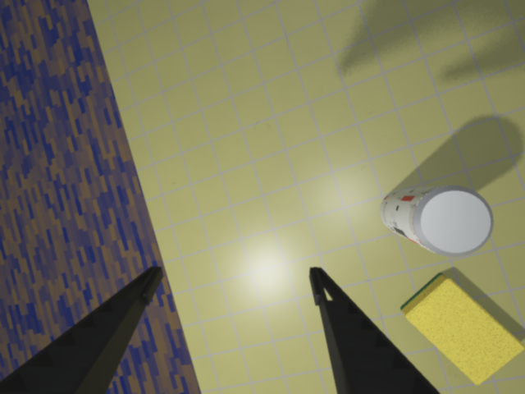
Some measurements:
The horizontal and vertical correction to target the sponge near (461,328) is 22.4 cm to the right and 16.8 cm down.
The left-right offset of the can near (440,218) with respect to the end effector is 14.1 cm to the right.
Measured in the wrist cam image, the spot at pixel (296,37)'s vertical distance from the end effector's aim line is 12.6 cm up.
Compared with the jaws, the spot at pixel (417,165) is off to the right.
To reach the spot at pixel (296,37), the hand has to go right.
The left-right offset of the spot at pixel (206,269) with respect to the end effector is 6.9 cm to the left.
